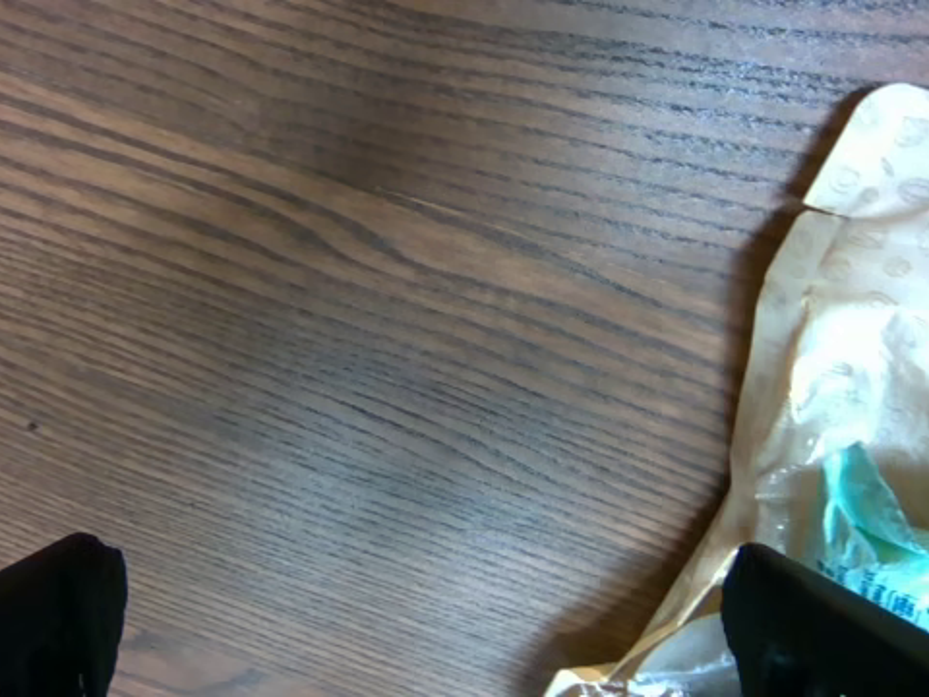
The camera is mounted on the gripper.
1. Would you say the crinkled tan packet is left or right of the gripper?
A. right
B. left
A. right
